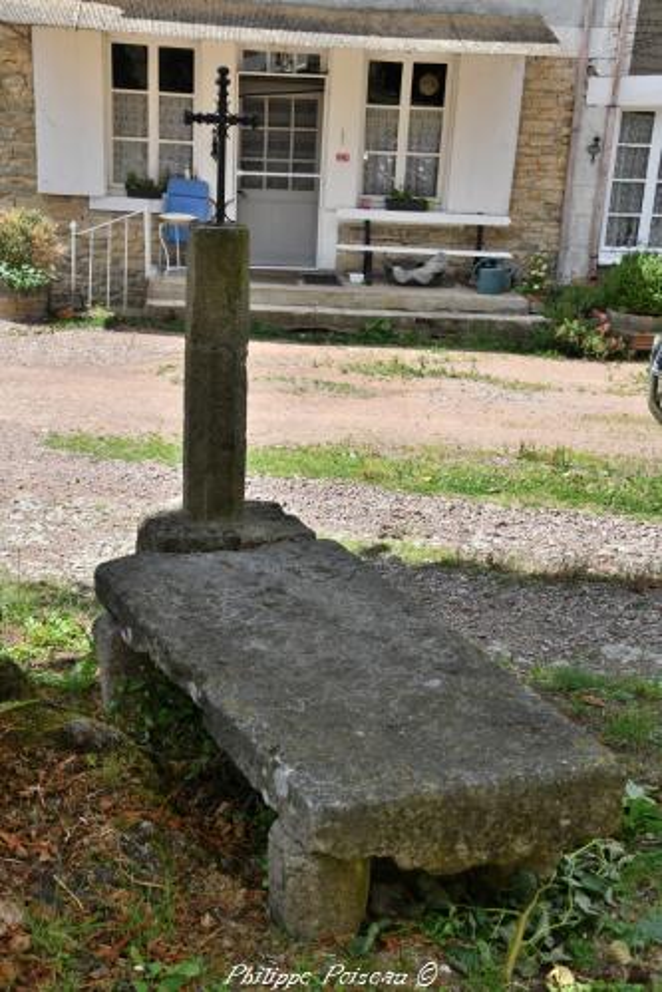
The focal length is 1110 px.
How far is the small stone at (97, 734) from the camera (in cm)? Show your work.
Opposite edges: (62, 724), (124, 745)
True span ≈ 18.9 cm
Apparent span = sqrt((124 - 62)^2 + (745 - 724)^2) = 65 px
Distance = focal length * true span / apparent span = 1110 * 18.9 / 65 = 322.8 cm
